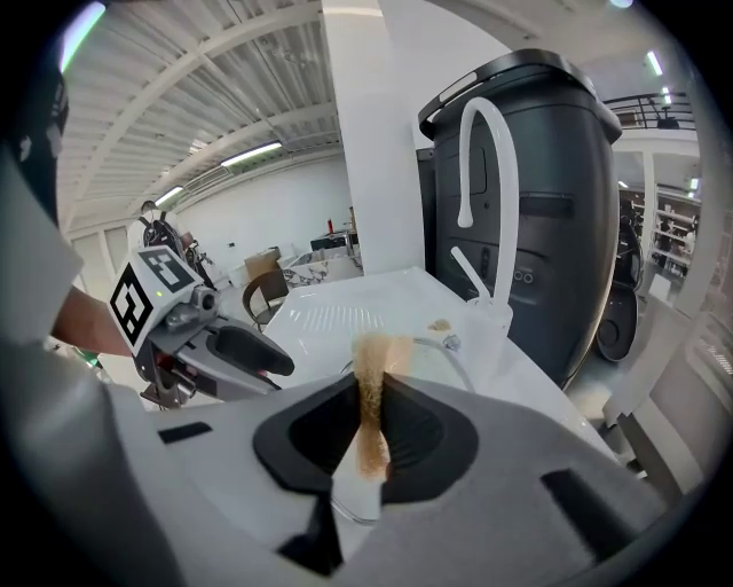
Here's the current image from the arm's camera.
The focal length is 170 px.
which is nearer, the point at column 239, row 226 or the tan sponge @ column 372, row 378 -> tan sponge @ column 372, row 378
